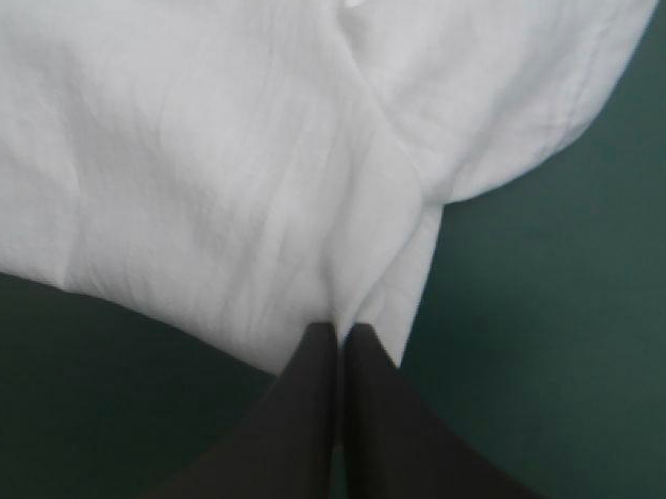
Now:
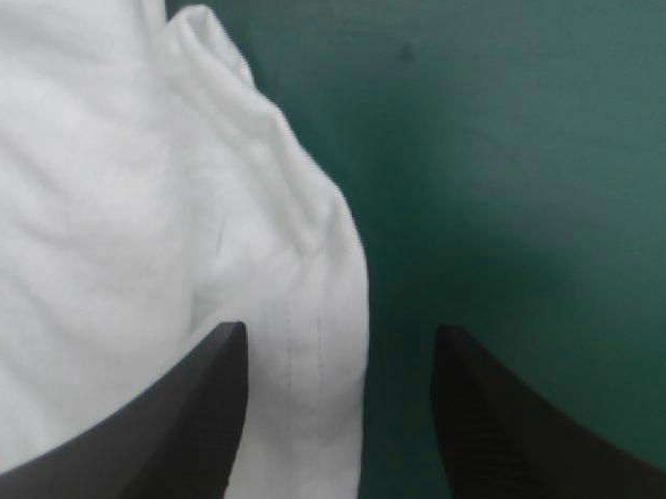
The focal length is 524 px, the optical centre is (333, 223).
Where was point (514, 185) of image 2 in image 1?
[660, 219]
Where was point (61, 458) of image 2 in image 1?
on the gripper
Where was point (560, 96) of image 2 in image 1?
out of view
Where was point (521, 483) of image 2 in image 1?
on the gripper
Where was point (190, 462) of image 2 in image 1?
on the gripper
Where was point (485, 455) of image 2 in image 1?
on the gripper
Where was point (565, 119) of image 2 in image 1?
out of view
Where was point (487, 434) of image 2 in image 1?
on the gripper
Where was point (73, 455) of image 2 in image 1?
on the gripper
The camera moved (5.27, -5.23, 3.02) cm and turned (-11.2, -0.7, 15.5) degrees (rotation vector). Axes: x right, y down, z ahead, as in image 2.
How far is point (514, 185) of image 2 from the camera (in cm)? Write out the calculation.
Same point in image 1: (660, 219)
Lens distortion: small
Without the rotation = (660, 219) rotated by (11.2, 0.7, -15.5) degrees = (654, 23)
Shift in y = 23 - 185 = -162 px
Pixels from centre = 23 - 223 = -200 px
Depth = (focal length * move down - pixels from centre * move ahead) / shift = (524 * (-5.23) - (-200) * 3.02) / (-162) = (-2740.52 - (-604)) / (-162) = -2136.52 / (-162) = 13.2 cm
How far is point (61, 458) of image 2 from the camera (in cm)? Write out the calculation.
Same point in image 1: it moves with the camera, so can't triangulate
Depth by eye ≈ 6.8 cm
